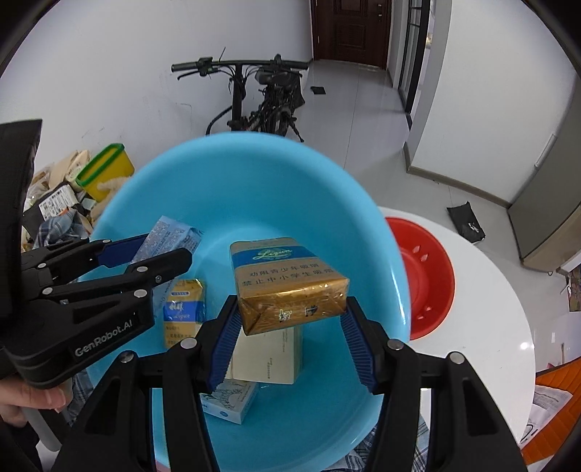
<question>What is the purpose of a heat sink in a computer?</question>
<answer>A heat sink draws heat away from components such as the processor in order to prevent overheating.</answer>
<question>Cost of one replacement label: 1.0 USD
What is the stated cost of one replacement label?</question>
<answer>The stated cost of one replacement label is 1.0 USD.</answer>
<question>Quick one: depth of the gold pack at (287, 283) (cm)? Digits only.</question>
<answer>10.9</answer>
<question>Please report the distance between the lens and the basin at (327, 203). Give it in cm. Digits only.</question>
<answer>16.2</answer>
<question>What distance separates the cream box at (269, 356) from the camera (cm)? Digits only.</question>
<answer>17.0</answer>
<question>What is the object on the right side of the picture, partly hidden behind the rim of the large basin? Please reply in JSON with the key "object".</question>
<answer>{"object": "red bowl"}</answer>
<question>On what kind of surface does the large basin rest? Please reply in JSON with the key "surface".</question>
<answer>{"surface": "white table"}</answer>
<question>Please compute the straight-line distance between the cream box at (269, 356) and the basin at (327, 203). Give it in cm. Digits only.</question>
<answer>13.2</answer>
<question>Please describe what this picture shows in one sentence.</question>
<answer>A black two-fingered gripper is positioned over a light-blue basin containing several small packages, with a white table and a grey floor visible beyond it.</answer>
